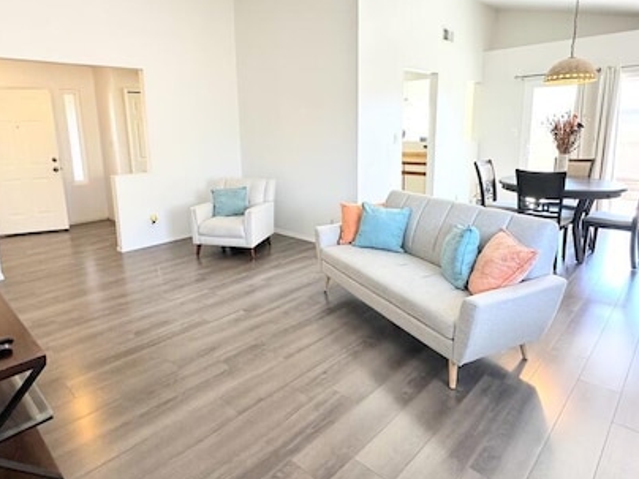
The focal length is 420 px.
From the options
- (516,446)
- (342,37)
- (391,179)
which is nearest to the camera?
(516,446)

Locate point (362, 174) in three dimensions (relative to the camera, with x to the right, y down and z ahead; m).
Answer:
(0.49, -0.79, 4.91)

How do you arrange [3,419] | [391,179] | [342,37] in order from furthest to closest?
[391,179] → [342,37] → [3,419]

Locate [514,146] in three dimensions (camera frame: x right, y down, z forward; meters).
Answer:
(3.22, -1.59, 7.05)

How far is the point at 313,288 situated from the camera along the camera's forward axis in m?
3.79

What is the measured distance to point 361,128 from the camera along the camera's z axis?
15.5 feet

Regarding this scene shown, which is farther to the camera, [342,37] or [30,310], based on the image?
[342,37]

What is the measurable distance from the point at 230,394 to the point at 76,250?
3644 mm

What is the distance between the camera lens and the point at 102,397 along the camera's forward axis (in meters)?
2.33

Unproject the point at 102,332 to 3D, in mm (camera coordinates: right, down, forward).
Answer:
(-1581, 659, 3013)

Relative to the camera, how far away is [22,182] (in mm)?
5570

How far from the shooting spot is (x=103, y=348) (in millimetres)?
2810

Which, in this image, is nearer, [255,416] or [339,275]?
[255,416]

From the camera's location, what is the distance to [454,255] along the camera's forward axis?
2739 millimetres

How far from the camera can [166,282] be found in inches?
155

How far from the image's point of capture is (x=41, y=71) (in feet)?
18.0

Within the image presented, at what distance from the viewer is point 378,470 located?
192cm

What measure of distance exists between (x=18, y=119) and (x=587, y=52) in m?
7.92

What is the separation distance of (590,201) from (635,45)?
2.81m

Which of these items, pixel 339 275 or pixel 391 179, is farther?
pixel 391 179

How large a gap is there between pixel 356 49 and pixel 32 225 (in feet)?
16.4

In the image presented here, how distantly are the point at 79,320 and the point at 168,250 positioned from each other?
1.81 metres

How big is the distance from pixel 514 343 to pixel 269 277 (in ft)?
7.35
